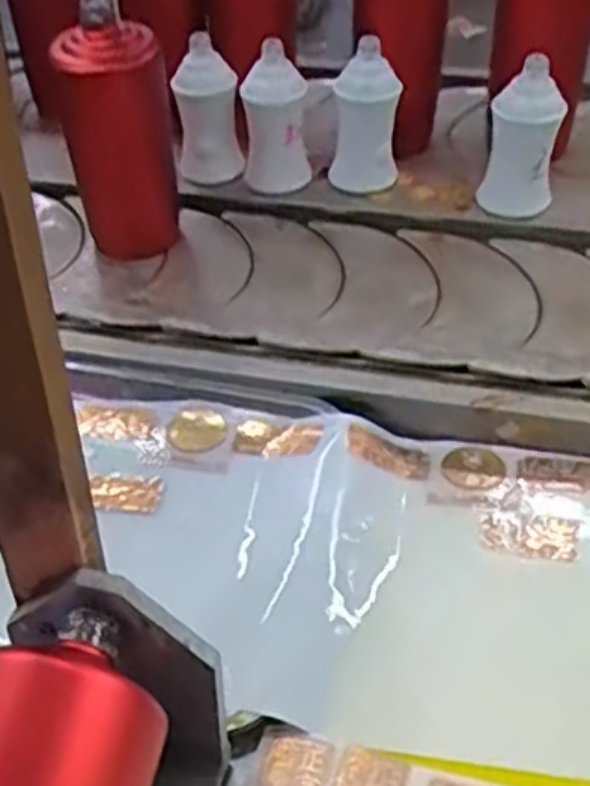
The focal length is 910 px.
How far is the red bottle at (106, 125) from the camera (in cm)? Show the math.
Edges: (103, 26), (142, 259)
Real size ≈ 19.5 cm
Size in the image = sqrt((142 - 103)^2 + (259 - 26)^2) = 236 px
Depth = focal length * real size / size in the image = 910 * 19.5 / 236 = 75.2 cm
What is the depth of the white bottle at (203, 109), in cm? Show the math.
Edges: (199, 31), (212, 186)
Real size ≈ 14.4 cm
Size in the image = sqrt((212 - 199)^2 + (186 - 31)^2) = 156 px
Depth = focal length * real size / size in the image = 910 * 14.4 / 156 = 84.0 cm
